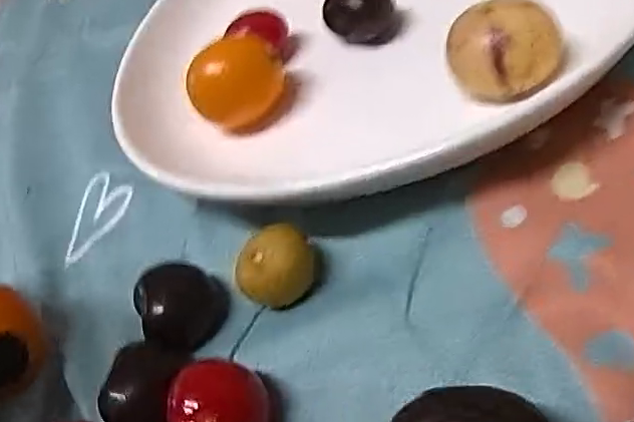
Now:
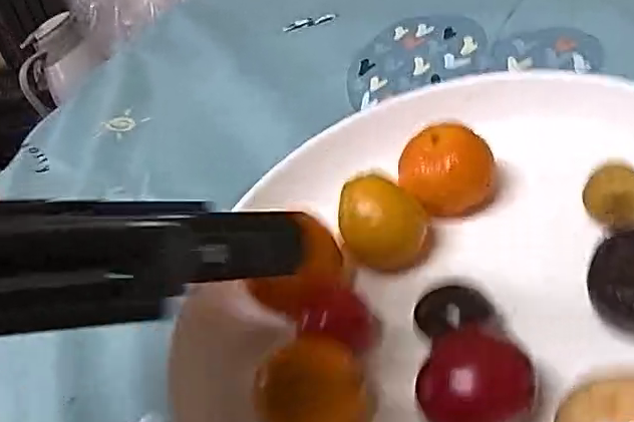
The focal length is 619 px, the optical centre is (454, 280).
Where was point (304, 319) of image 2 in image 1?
[226, 35]
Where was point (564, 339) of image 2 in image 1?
[456, 16]
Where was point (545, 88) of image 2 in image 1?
out of view
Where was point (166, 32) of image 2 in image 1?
out of view
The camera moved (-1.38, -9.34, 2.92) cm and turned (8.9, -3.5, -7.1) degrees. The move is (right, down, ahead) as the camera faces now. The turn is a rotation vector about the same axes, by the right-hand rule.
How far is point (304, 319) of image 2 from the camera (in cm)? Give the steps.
In image 1: (226, 35)
Lens distortion: too large to triangulate
Depth by eye ≈ 23.5 cm
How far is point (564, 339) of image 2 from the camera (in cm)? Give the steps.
In image 1: (456, 16)
Lens distortion: too large to triangulate
Depth by eye ≈ 23.1 cm
